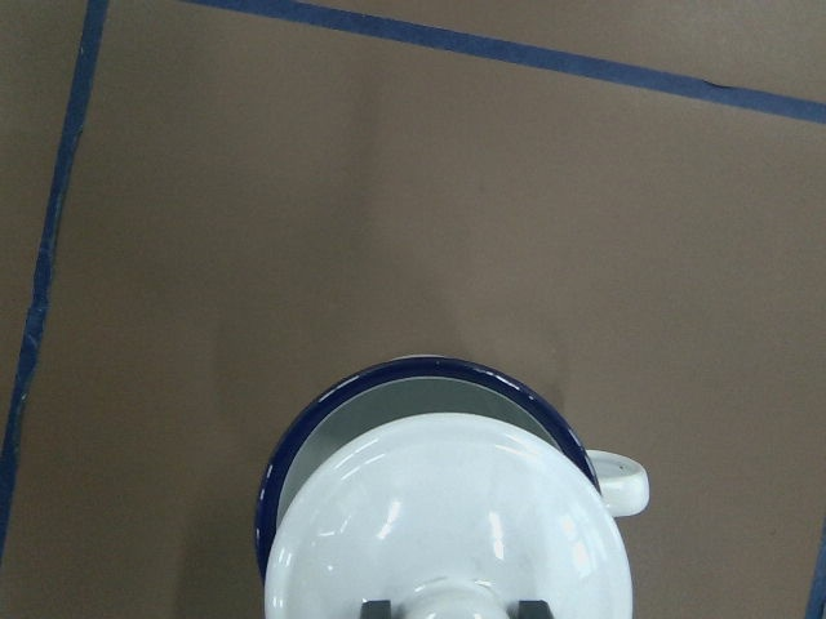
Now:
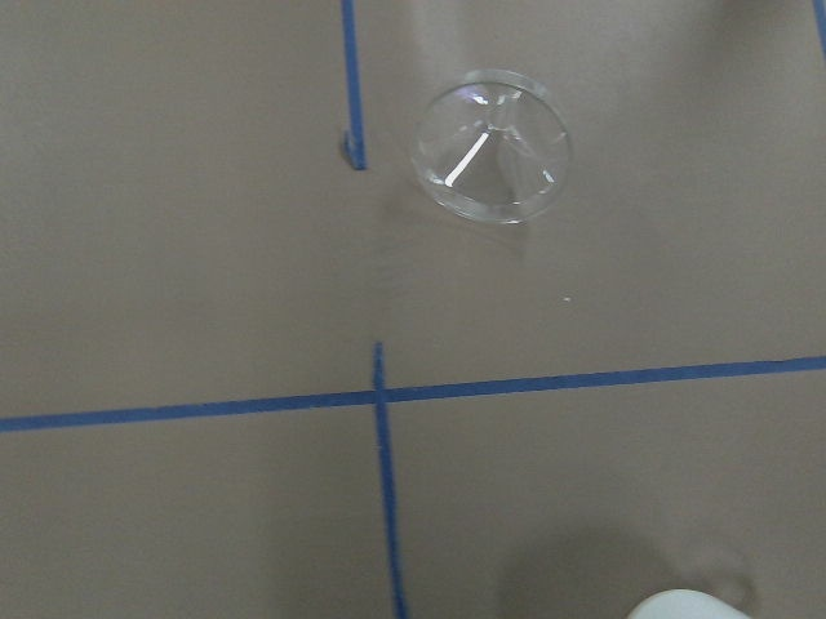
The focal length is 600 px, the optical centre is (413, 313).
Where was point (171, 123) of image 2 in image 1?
out of view
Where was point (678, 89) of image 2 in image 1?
out of view
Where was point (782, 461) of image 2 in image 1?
[668, 230]
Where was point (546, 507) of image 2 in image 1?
[297, 198]
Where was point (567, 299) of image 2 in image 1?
out of view
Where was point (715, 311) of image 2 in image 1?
out of view
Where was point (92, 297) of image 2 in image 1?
out of view
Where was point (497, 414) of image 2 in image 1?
[265, 47]
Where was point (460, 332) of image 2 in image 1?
out of view
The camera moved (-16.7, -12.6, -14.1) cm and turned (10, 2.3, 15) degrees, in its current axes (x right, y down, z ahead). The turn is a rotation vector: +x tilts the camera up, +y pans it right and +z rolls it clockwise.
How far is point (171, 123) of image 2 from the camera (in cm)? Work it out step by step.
Same point in image 1: out of view, so can't triangulate
Depth by eye ≈ 47.5 cm
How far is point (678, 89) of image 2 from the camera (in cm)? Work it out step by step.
Same point in image 1: out of view, so can't triangulate
Depth by eye ≈ 48.5 cm
